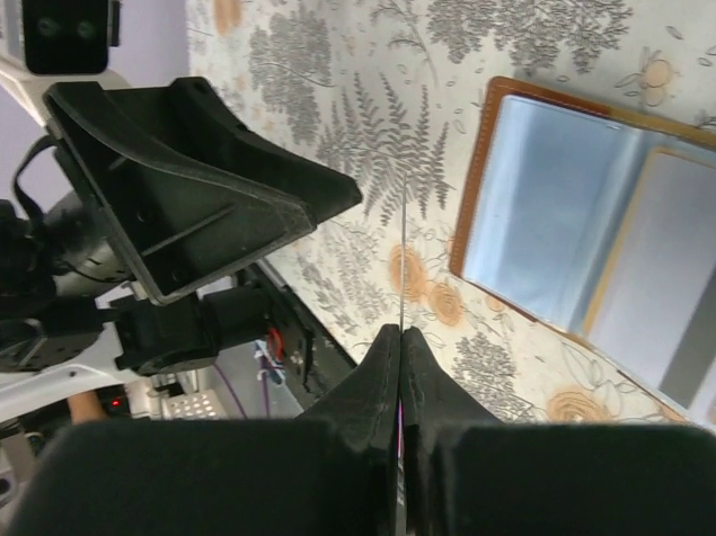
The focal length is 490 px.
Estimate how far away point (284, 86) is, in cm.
41.4
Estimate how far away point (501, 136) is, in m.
0.217
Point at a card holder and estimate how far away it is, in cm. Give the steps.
Location: (617, 199)
Opposite edges: (626, 374), (701, 132)
Apparent size = √((701 − 626)² + (374 − 132)²) = 253 px
Real size ≈ 9.8 cm
Depth = focal length × real size / apparent size = 490 × 9.8 / 253 = 19.0 cm
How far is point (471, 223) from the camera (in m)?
0.243
